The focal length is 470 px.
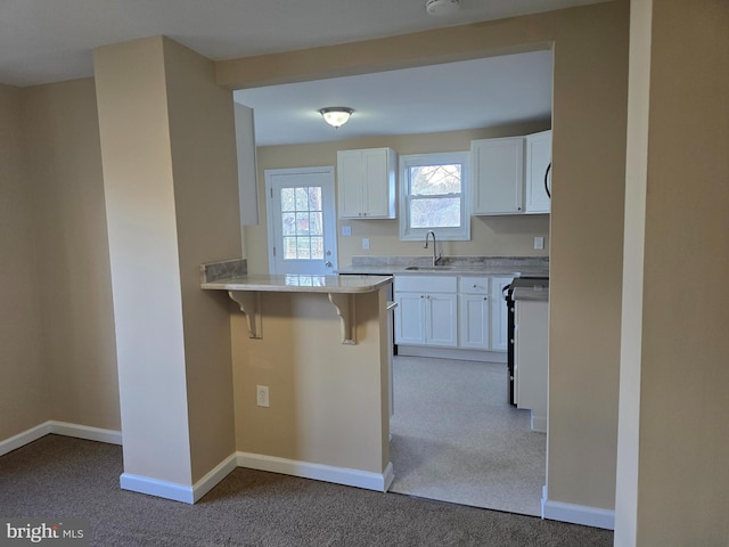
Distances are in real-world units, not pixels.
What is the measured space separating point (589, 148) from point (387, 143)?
132 inches

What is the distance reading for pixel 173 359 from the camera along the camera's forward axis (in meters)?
2.29

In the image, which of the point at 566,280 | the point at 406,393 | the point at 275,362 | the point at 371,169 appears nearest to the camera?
the point at 566,280

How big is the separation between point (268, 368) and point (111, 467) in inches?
42.9

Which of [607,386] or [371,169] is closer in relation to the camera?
[607,386]

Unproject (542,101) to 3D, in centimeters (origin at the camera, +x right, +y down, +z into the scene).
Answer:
(142, -136, 375)

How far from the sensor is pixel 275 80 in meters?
2.39

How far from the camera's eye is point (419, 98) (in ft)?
11.6

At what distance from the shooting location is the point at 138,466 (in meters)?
2.46

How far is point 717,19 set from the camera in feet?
3.57

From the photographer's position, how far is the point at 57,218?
2.97m

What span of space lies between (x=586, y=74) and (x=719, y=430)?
140 centimetres

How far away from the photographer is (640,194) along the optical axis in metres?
1.20

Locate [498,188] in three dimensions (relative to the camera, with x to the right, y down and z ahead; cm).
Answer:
(129, -82, 456)

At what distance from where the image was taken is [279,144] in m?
5.39

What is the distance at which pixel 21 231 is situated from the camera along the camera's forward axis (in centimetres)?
298

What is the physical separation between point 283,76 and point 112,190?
101cm

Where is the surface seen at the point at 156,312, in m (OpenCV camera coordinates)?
(-1.01, 0.19, 2.30)

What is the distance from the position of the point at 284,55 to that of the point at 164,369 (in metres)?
1.66

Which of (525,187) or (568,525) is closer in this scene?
(568,525)

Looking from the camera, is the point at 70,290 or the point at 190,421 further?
the point at 70,290

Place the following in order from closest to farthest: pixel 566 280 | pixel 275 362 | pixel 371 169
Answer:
pixel 566 280
pixel 275 362
pixel 371 169

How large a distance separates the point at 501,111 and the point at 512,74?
1.04 m
